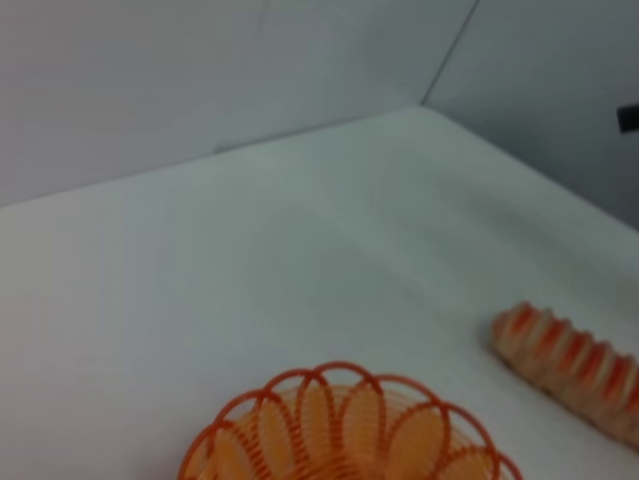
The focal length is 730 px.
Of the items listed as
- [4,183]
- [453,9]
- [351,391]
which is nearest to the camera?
[351,391]

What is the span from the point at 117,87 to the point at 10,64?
0.261 feet

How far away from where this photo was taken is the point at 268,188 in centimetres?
56.8

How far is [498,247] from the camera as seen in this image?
63.5cm

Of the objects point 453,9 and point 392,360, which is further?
point 453,9

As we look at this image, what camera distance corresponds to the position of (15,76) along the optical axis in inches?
14.93

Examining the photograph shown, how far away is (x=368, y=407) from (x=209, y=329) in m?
0.103

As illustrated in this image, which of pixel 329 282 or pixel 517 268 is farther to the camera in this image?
pixel 517 268

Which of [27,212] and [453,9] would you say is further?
[453,9]

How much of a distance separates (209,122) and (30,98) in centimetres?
16.7

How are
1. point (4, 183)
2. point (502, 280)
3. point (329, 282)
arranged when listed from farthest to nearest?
1. point (502, 280)
2. point (329, 282)
3. point (4, 183)

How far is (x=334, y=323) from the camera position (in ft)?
1.504

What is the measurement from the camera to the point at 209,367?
0.386 m

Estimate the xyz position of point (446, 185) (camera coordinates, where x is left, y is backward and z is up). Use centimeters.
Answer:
(-12.1, -70.4, 5.2)

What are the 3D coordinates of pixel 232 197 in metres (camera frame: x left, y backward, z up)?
(0.064, -0.537, 0.031)

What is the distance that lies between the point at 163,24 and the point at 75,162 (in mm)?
100

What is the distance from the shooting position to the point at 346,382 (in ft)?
1.370

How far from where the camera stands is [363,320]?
474 millimetres

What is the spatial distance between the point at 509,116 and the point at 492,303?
1.209 feet

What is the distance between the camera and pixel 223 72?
1.713 feet

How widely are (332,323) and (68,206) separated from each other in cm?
17.9

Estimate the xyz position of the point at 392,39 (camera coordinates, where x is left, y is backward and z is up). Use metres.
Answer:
(-0.069, -0.711, 0.192)

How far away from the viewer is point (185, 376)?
37.3 centimetres
